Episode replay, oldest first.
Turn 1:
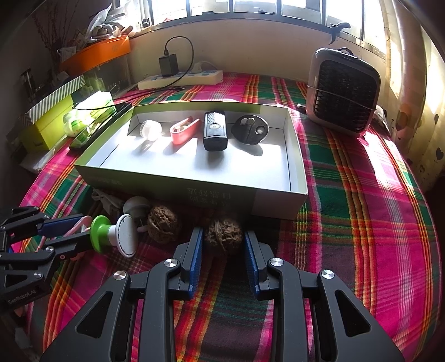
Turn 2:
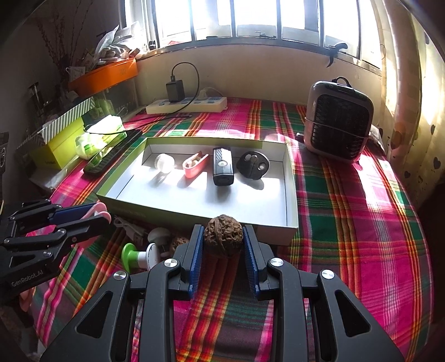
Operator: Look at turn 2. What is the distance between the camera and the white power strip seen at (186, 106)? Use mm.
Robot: Approx. 442 mm.
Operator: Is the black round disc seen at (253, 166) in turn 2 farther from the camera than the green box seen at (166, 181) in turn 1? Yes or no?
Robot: Yes.
